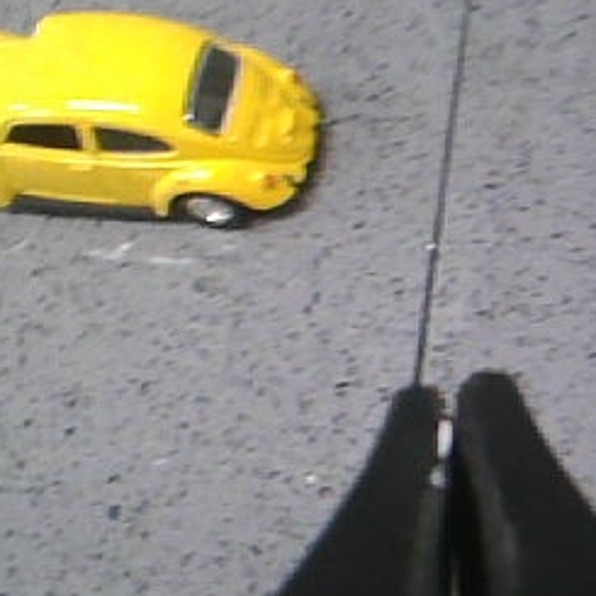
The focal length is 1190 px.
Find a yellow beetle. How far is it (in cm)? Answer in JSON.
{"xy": [103, 105], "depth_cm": 28.8}
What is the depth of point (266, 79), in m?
0.31
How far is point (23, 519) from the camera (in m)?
0.27
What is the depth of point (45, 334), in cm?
29.4
